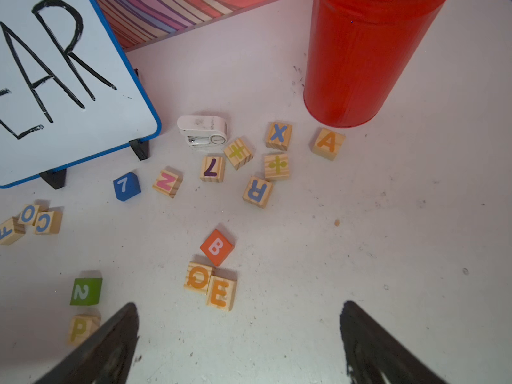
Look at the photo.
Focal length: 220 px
Say whether I should move up or down, in my camera's view, to point at the white stapler. Use a full sentence. For pointing at the white stapler, the required shift in the wrist image is up.
how far to the division-sign block seen at <10, 231> from the fingertips
I need it in centimetres. Use a full sentence. Right now, the division-sign block seen at <10, 231> is 42.4 centimeters from the gripper tips.
Along the gripper's forward direction, how far do the fingertips have left to the red cup in centimetres? Use a full sentence. The approach-axis offset between the TCP and the red cup is 15.8 centimeters.
What's the remaining forward stroke to the green painted cube in centimetres? Use a full sentence. Projected onto the approach axis, the distance from the fingertips to the green painted cube comes to 13.2 centimeters.
Looking at the image, how far left or right of the fingertips is the green painted cube in centimetres? Use a full sentence. The left-right offset of the green painted cube with respect to the end effector is 20.0 centimeters left.
Does the TCP fall short of the white stapler after 46 centimeters along its heading? No.
Is it a move to the right to line the TCP up with the red cup? Yes.
